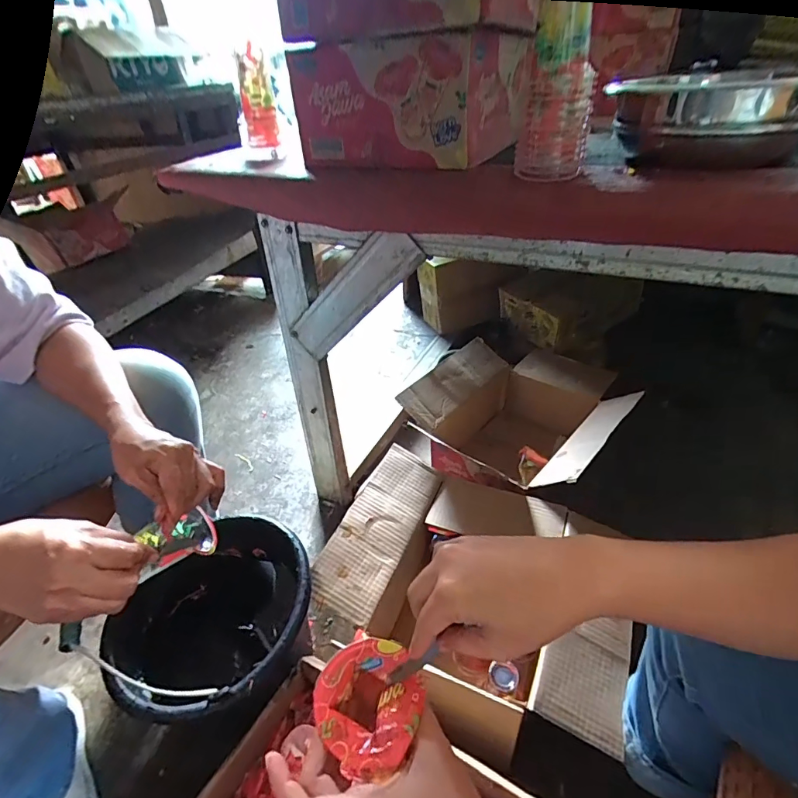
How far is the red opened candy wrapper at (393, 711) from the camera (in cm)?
30.5
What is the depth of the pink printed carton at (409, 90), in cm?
58.5
